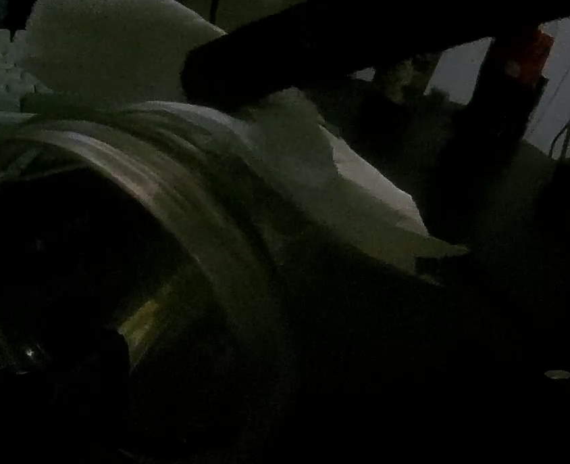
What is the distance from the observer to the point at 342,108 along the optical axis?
1.924ft

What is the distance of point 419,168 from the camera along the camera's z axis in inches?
19.33

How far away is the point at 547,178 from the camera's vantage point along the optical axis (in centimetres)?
65.7

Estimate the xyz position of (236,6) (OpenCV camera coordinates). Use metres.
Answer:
(-0.063, -0.280, 0.593)

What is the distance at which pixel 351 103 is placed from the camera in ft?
2.05

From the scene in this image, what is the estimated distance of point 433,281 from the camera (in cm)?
31.2

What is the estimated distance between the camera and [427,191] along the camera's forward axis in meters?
0.44

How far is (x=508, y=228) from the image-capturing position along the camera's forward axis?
0.44m

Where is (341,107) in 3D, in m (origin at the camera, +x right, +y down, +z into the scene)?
(0.067, -0.148, 0.594)

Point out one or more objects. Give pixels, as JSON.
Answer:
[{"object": "jar", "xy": [134, 243]}]

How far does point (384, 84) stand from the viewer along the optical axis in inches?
28.78
